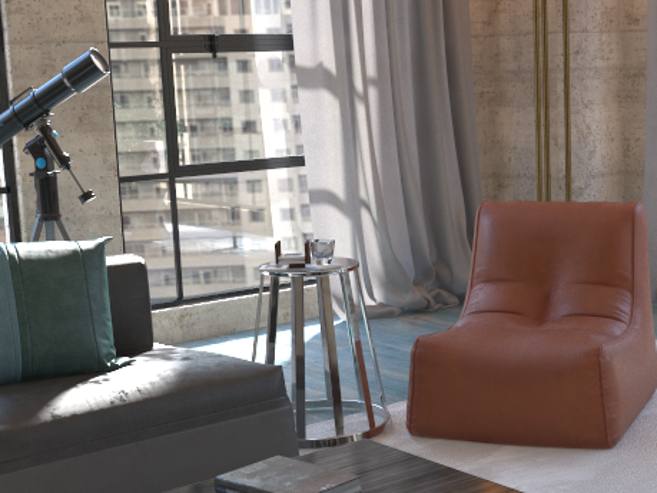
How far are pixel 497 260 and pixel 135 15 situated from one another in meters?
2.29

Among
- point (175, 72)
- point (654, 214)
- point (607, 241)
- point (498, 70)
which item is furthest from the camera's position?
point (498, 70)

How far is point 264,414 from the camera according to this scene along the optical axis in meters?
4.08

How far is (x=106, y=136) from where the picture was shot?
5999mm

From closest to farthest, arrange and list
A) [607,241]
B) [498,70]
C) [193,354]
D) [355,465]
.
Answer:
[355,465]
[193,354]
[607,241]
[498,70]

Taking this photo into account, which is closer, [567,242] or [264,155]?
[567,242]

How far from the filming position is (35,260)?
160 inches

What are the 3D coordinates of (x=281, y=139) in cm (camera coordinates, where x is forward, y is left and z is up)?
(662, 24, 55)

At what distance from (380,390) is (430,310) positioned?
2024mm

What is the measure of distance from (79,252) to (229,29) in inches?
99.3

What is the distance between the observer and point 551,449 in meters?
4.22

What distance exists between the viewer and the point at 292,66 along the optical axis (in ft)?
21.7

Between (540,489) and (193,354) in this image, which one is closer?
(540,489)

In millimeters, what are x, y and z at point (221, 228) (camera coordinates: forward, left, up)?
(6465, 533, 89)

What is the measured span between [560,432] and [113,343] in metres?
1.53

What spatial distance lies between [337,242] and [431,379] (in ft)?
7.53

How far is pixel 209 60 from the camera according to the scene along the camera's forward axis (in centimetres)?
635

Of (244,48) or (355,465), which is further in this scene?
(244,48)

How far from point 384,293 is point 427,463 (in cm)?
350

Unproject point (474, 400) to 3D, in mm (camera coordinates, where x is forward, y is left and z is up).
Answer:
(4326, -501, -529)

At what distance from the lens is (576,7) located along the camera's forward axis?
6.92m

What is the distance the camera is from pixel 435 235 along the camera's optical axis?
686 cm

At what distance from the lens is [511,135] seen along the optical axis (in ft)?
23.8
